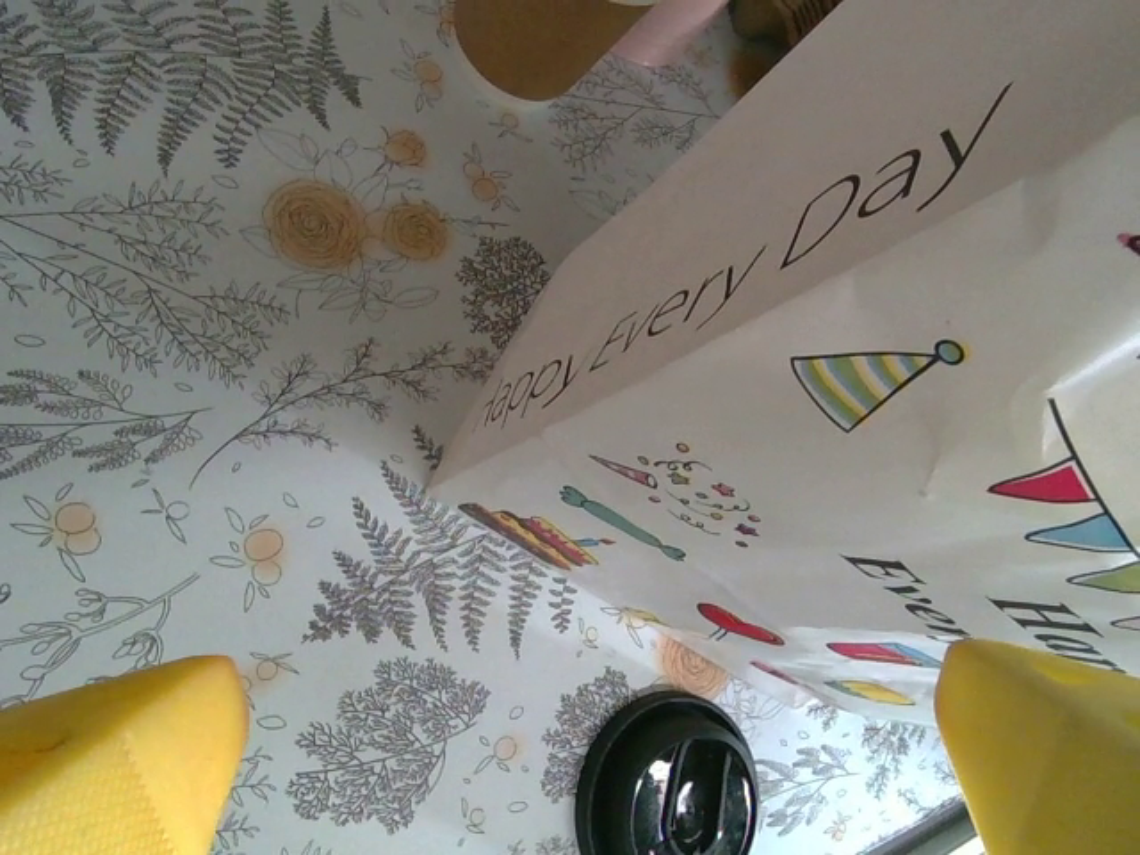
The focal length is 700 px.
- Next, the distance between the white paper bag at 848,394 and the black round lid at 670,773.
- Roughly 22.3 cm in a straight line.
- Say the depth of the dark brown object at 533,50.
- Roughly 29.7 cm.
